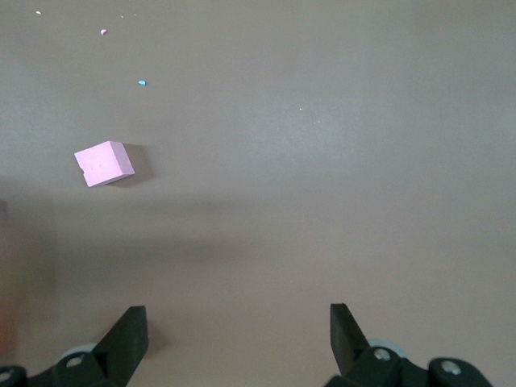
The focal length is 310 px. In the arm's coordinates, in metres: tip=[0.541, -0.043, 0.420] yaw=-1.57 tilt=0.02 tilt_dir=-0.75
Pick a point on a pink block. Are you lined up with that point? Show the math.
Pink block: pixel (105, 163)
Going straight down, the gripper lands at: (248, 203)
Error right in the image ≈ -0.235 m
Error up in the image ≈ 0.079 m
Image right, in the arm's axes = (cos(yaw), sin(yaw)) = (cos(-1.57), sin(-1.57)) = (0.001, -1.000)
Image up, in the arm's axes = (-sin(yaw), cos(yaw)) = (1.000, 0.001)
Move = error right × image right + error up × image up = -0.235 × (0.001, -1.000) + 0.079 × (1.000, 0.001) = (0.079, 0.235) m
Target = tip + move = (0.541, -0.043) + (0.079, 0.235) = (0.620, 0.192) m
Distance to move = √(0.079² + 0.235²) = 0.248 m
Lined up (within 0.02 m)? 0.248 ≥ 0.02, so no
